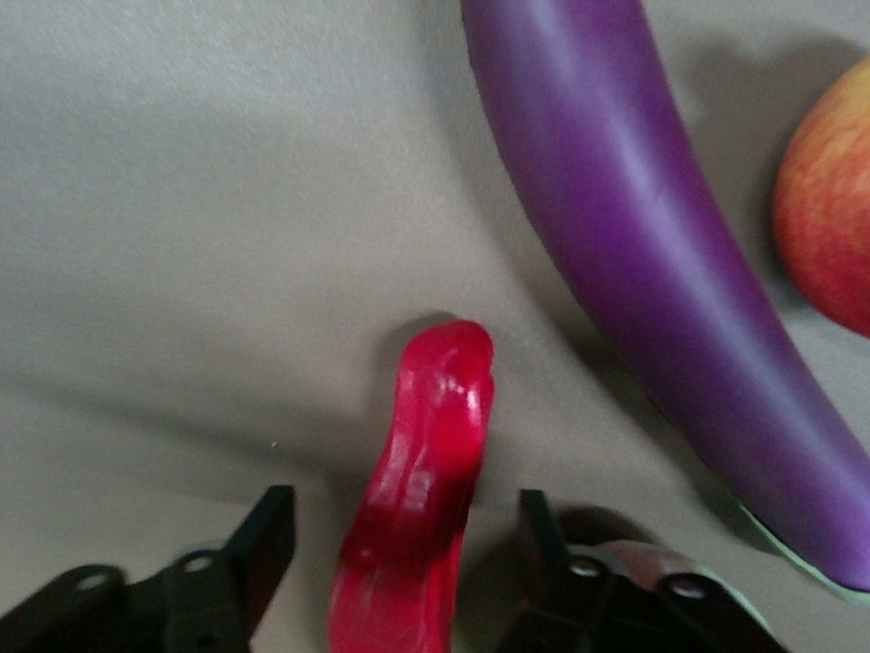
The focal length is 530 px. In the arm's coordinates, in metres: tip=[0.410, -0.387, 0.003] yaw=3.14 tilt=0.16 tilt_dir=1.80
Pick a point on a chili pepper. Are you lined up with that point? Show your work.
Chili pepper: at (415, 517)
Spot straight below the gripper: (406, 531)
Offset right in the image ≈ 0.003 m
Offset up in the image ≈ 0.019 m
Image right, in the arm's axes = (cos(yaw), sin(yaw)) = (cos(3.14), sin(3.14)) = (-1.000, 0.002)
Image up, in the arm's axes = (-sin(yaw), cos(yaw)) = (-0.002, -1.000)
Move = offset right × image right + offset up × image up = 0.003 × (-1.000, 0.002) + 0.019 × (-0.002, -1.000) = (-0.003, -0.019) m
New position = tip + move = (0.410, -0.387) + (-0.003, -0.019) = (0.407, -0.406) m
Length of the move = √((-0.003)² + (-0.019)²) = 0.019 m
Lined up (within 0.02 m)? 0.019 < 0.02, so yes
